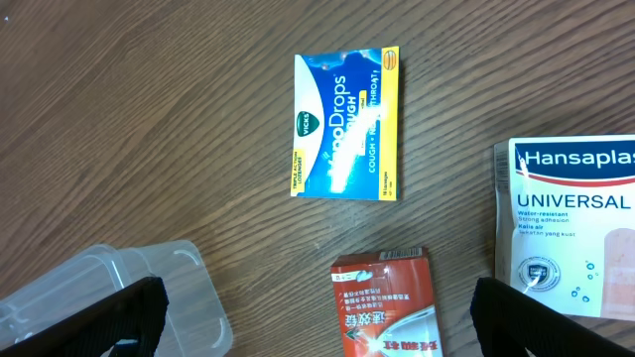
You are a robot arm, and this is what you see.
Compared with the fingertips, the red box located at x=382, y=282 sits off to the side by 4.7 cm to the right.
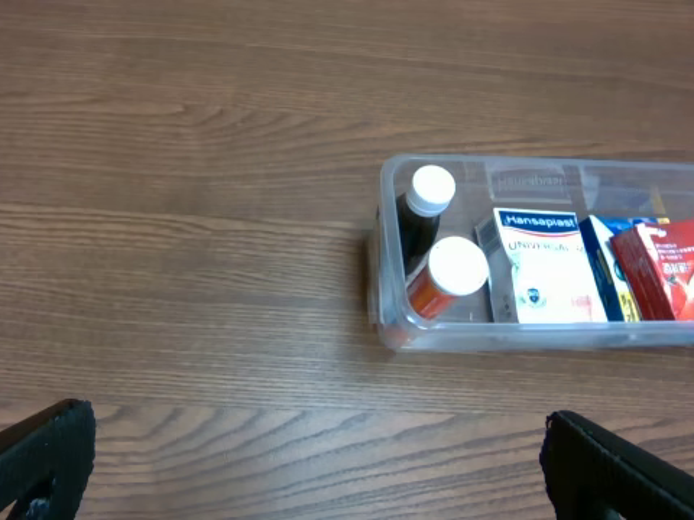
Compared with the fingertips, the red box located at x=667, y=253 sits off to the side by 27.8 cm to the right.
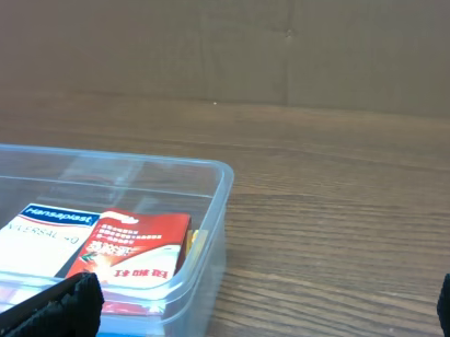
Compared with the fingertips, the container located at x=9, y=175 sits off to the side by 24.0 cm to the left.
